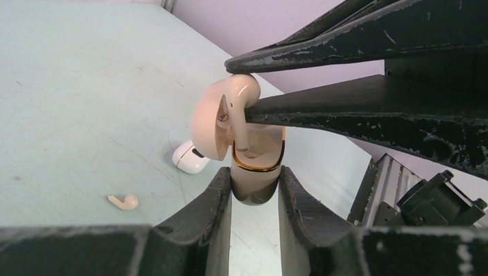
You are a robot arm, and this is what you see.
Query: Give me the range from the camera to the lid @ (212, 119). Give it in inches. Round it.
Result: 5in
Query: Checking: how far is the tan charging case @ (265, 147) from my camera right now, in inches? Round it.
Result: 5in
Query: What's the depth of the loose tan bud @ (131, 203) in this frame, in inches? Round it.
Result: 13in
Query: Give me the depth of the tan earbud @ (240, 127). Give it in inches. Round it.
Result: 5in
